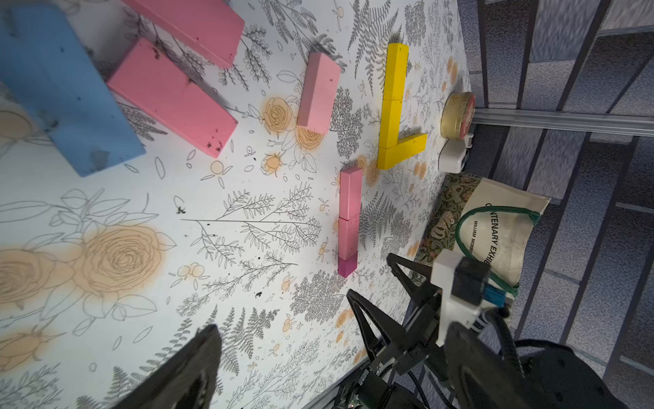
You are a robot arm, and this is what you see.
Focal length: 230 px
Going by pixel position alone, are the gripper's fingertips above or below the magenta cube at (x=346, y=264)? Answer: below
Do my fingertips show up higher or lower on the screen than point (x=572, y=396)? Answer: higher
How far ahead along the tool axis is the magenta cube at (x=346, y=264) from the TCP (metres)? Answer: about 0.193 metres
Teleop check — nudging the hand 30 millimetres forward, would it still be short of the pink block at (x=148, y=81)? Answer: yep
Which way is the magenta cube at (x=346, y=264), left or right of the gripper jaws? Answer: right
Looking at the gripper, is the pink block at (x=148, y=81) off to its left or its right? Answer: left
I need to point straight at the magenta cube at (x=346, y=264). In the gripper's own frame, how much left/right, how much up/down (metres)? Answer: 0.023 metres right / 0.133 metres down
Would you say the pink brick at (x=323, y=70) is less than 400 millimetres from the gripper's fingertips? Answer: yep
